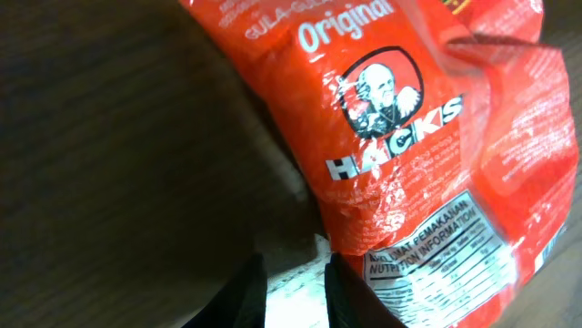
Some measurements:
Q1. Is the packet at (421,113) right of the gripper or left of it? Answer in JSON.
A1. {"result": "right"}

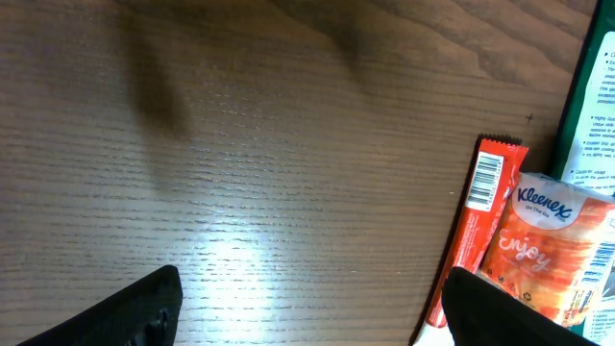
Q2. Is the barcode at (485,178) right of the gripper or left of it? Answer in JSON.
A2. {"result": "right"}

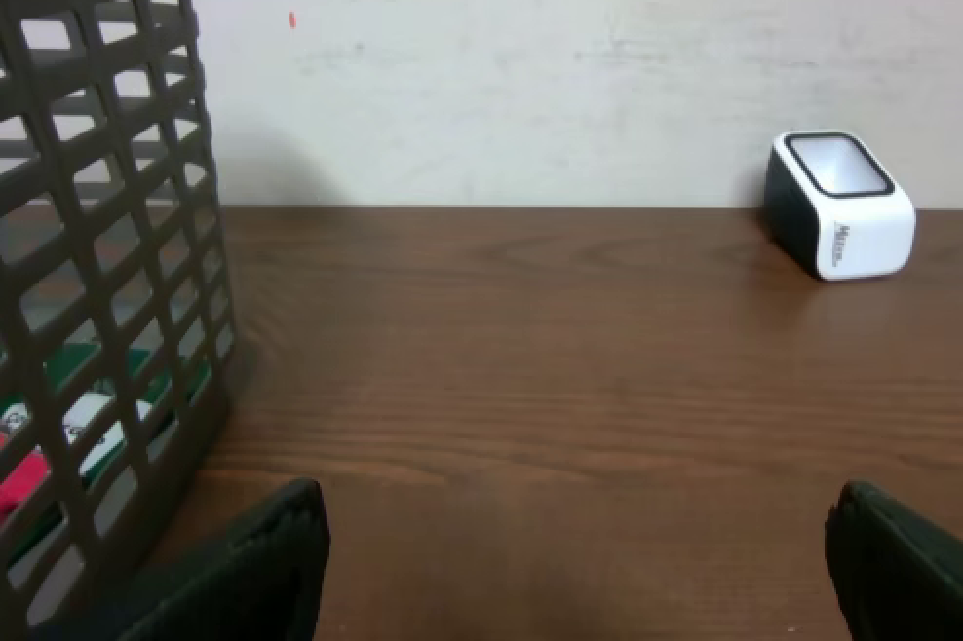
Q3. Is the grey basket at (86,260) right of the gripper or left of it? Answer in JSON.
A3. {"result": "left"}

